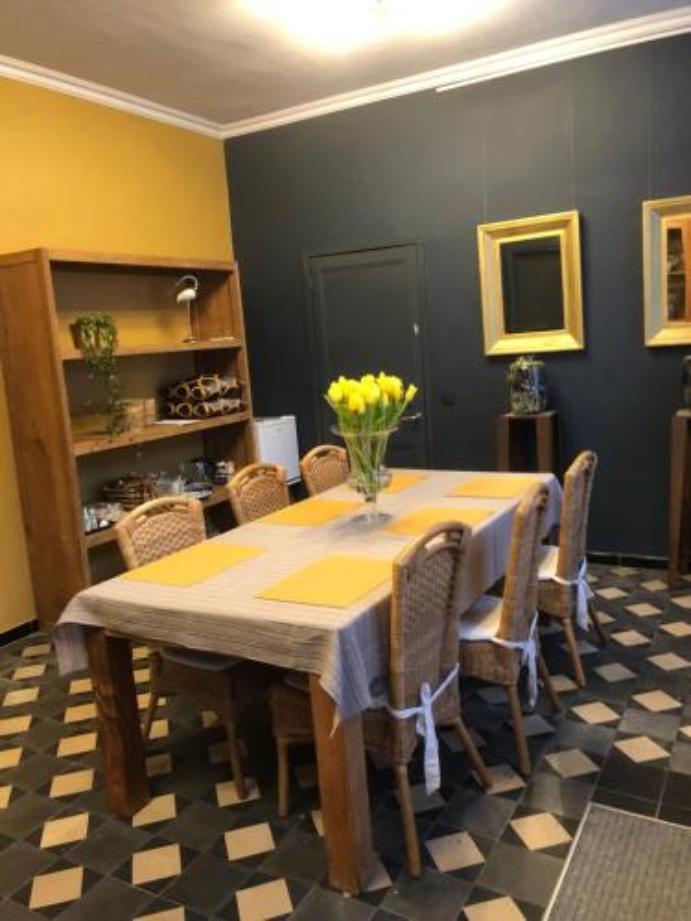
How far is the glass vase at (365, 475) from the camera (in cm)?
276.2
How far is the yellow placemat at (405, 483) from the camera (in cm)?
353.5
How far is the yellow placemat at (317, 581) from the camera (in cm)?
215.6
